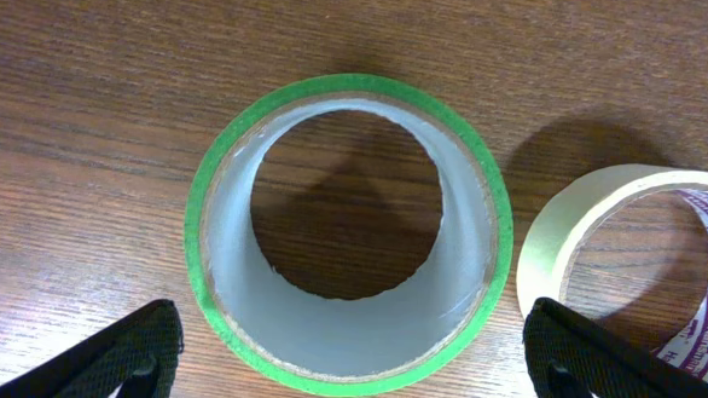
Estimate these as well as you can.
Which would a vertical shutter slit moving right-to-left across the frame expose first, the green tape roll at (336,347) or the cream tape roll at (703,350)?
the cream tape roll
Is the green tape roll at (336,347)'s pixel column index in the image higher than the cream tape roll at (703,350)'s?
no
